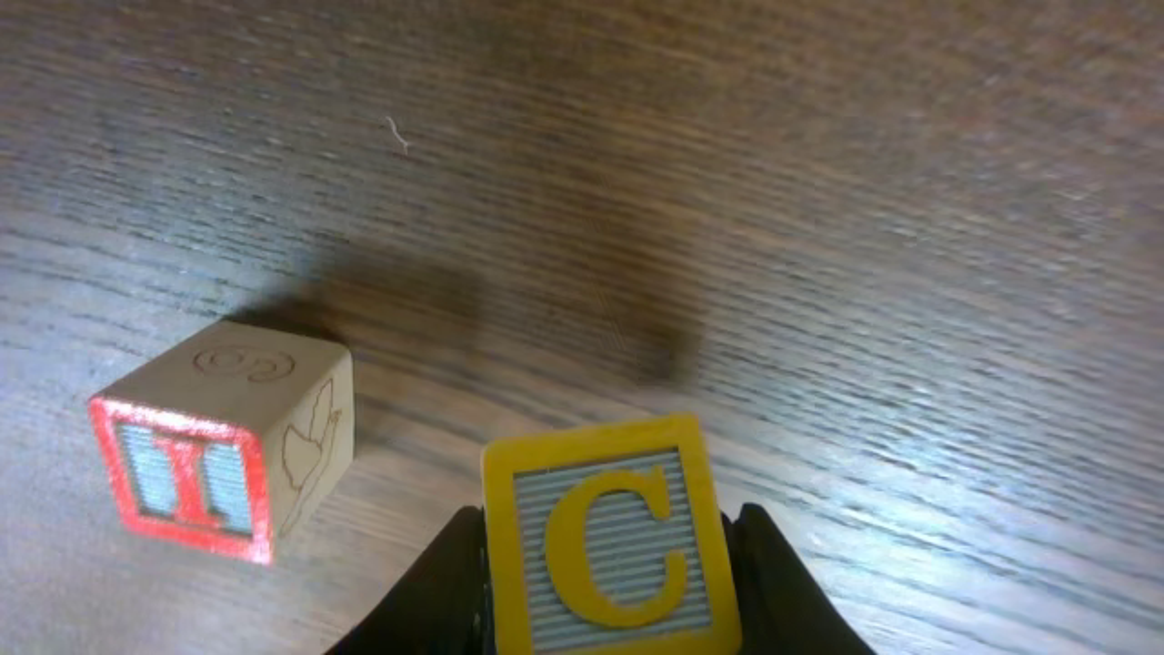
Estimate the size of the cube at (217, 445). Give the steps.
Real span ≈ 4.1 cm
Endpoints: (197, 546), (241, 325)
Span in the image = √((241 − 197)² + (546 − 325)²) = 225 px
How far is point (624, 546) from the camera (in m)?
0.080
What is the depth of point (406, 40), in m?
0.093
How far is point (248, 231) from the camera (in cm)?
11.1
